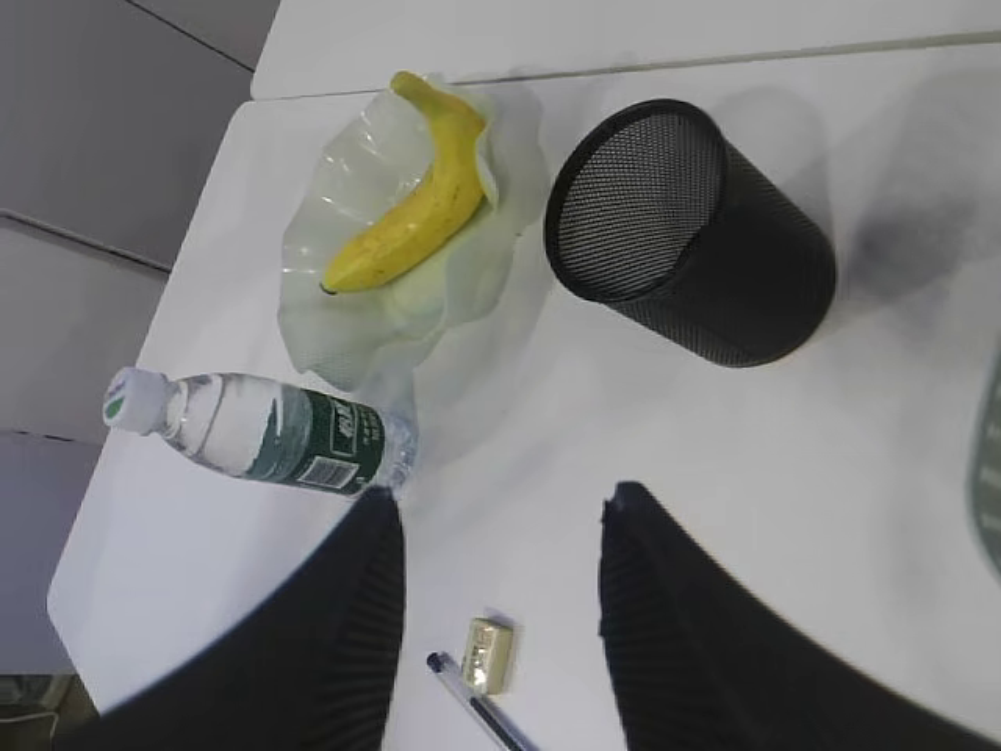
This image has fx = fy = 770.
The bottle — real length? Tell me briefly. Somewhere around 18.0 centimeters.
Looking at the picture, what's the actual width of the bottle? Tell me briefly. Something like 5.5 centimeters.
i need the depth for the pen
Tell me briefly. Roughly 42.6 centimeters.
Could you figure out which of the banana and the bottle is farther away? Answer in a sentence. The banana is the farther one.
